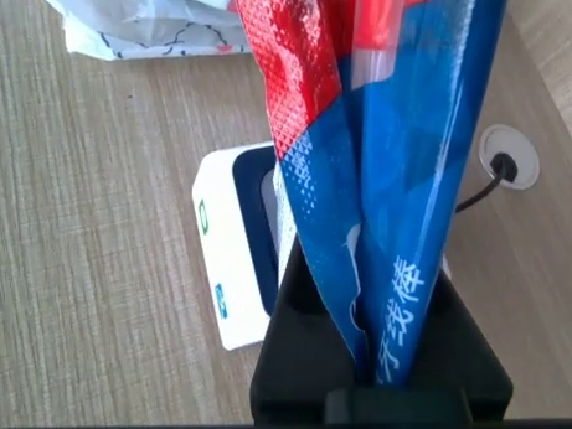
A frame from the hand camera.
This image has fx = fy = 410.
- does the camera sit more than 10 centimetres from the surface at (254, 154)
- Yes.
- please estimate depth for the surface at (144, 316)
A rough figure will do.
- 22 centimetres.
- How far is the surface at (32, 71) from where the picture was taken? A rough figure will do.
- 25 centimetres.
